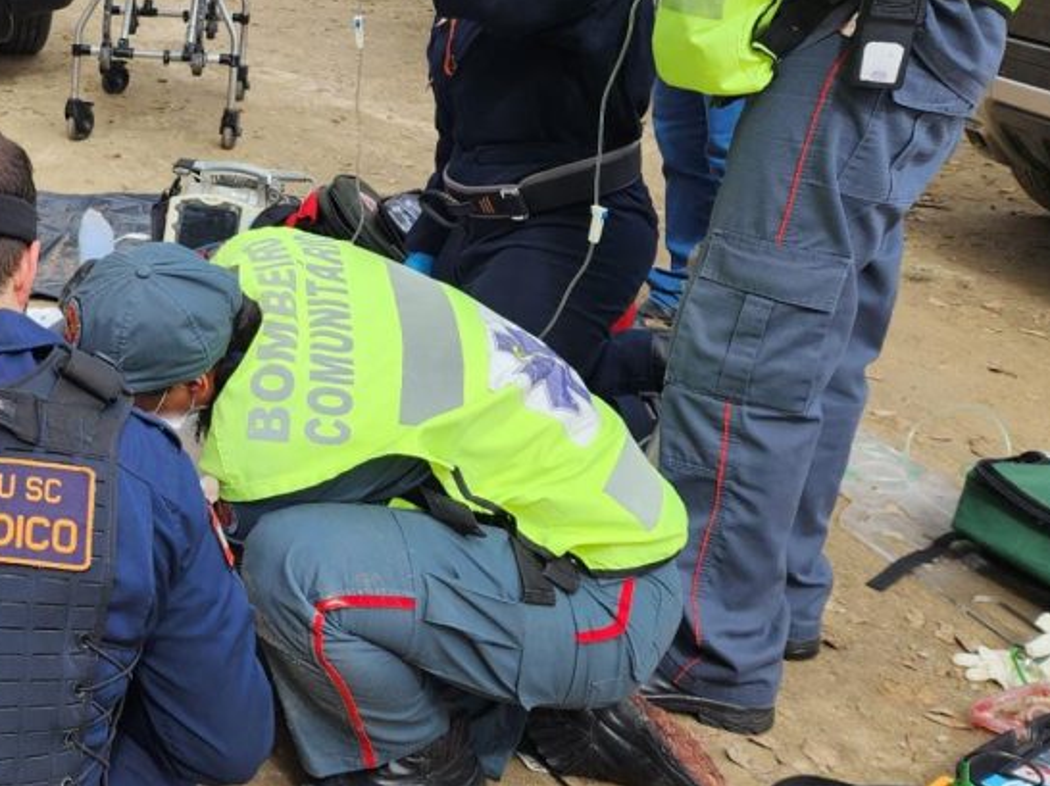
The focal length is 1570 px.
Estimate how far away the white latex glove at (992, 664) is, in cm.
310.7
